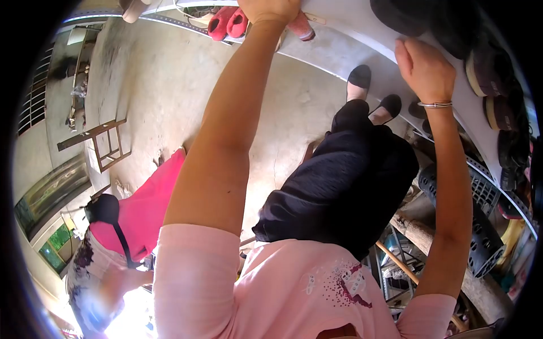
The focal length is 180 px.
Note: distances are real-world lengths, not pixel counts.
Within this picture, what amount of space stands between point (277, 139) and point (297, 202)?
0.628m

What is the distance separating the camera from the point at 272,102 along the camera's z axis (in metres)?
0.886

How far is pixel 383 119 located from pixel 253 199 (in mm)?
958

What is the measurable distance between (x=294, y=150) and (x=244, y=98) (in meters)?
0.823

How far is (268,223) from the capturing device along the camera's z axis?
447 mm

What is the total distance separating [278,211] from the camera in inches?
17.67

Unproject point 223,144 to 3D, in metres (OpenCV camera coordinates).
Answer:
(-0.050, -0.032, 0.148)

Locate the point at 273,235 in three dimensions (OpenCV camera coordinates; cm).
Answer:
(-1.4, 14.6, 44.9)

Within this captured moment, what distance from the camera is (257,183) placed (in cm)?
115.5

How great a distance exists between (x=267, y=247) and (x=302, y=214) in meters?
0.120

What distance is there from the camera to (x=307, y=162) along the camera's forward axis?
16.00 inches

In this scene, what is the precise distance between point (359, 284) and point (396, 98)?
665 mm

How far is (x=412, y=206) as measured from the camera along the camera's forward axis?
36.91 inches

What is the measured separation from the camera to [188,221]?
0.135 metres

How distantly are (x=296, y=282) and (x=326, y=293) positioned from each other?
5.0 centimetres

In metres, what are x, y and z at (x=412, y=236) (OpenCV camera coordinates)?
(0.669, 0.281, 0.652)

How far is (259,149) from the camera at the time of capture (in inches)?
41.13

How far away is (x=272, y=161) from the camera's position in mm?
1047
